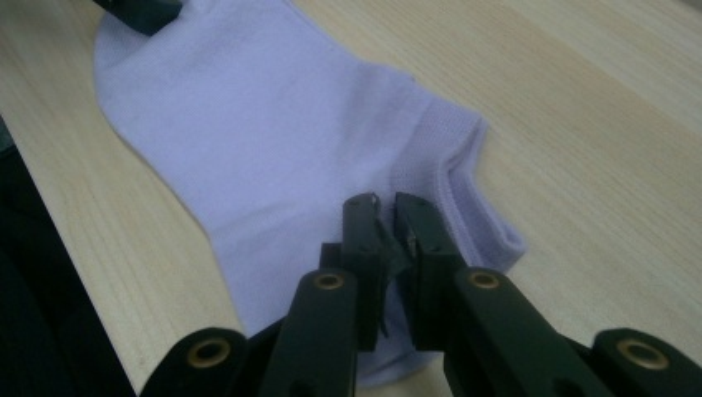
<question>Is the point at (209, 338) or is the point at (260, 255) the farther one from the camera?</question>
<answer>The point at (260, 255).</answer>
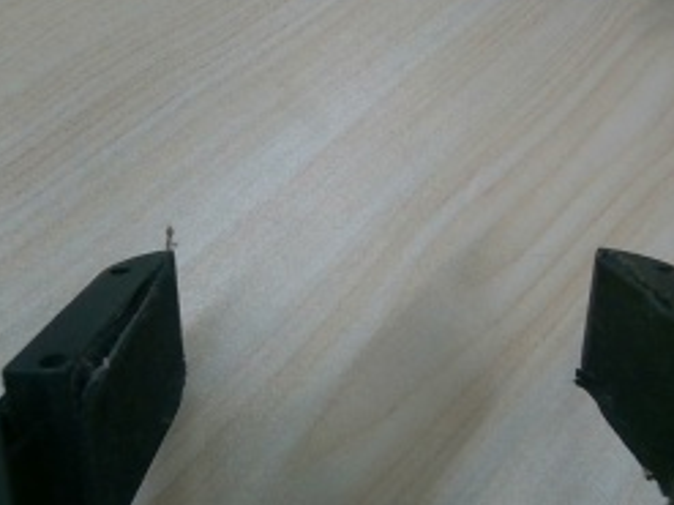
<question>Is the point at (140, 217) or is the point at (495, 135) the farther one from the camera?</question>
<answer>The point at (495, 135).</answer>
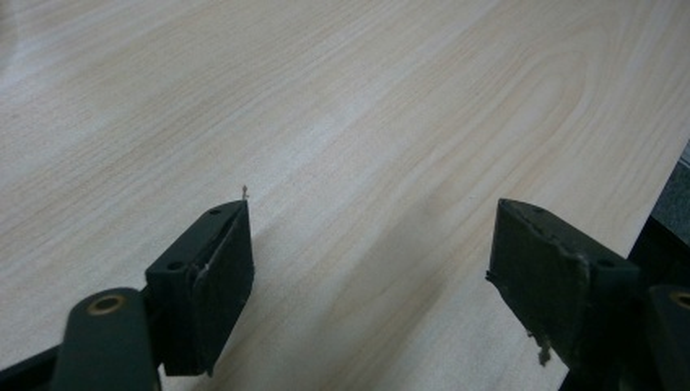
<question>Is the point at (519, 83) or is the point at (446, 204) the farther one from the camera?</question>
<answer>The point at (519, 83).</answer>
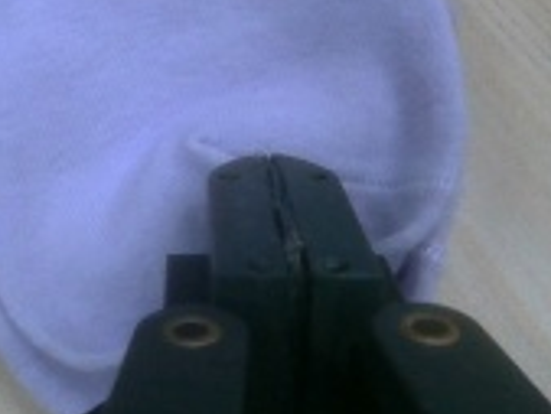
<question>Is the point at (549, 249) or is the point at (145, 135) the farther one from the camera?</question>
<answer>The point at (549, 249).</answer>
